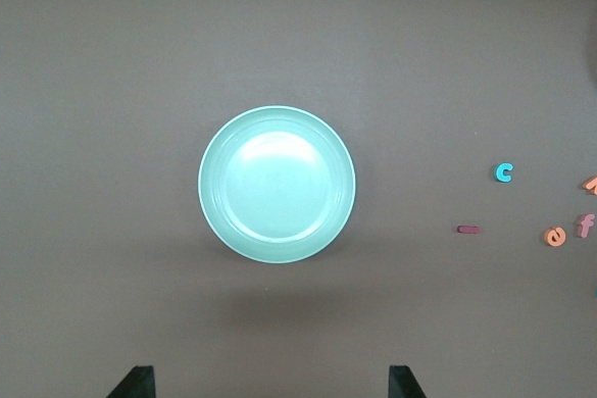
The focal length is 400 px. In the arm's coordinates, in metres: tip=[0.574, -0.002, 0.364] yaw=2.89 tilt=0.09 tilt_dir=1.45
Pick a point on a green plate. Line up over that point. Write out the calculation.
Green plate: pixel (278, 185)
Going straight down, the gripper lands at: (287, 223)
Gap right in the picture ~ -0.011 m
Gap up in the picture ~ 0.051 m
Picture right, in the arm's axes = (cos(yaw), sin(yaw)) = (cos(2.89), sin(2.89)) = (-0.969, 0.249)
Picture up, in the arm's axes = (-sin(yaw), cos(yaw)) = (-0.249, -0.969)
Move = gap right * picture right + gap up * picture up = -0.011 * (-0.969, 0.249) + 0.051 * (-0.249, -0.969) = (-0.002, -0.052) m
Goal = tip + move = (0.574, -0.002) + (-0.002, -0.052) = (0.572, -0.054) m
Distance to move = sqrt((-0.002)**2 + (-0.052)**2) = 0.052 m
Lined up to begin with (within 0.02 m)? 0.052 >= 0.02, so no
